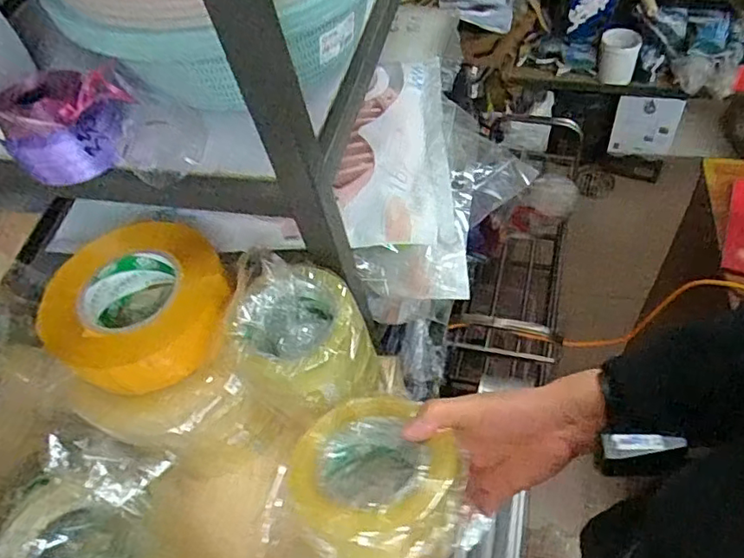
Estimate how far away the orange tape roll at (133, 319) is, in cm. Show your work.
Endpoints: (38, 308), (227, 308)
True span ≈ 16.6 cm
Span in the image = 227 − 38 = 189 px
Focal length ≈ 570 px
Depth = focal length × true span ÷ span in the image = 570 × 16.6 ÷ 189 = 50.1 cm
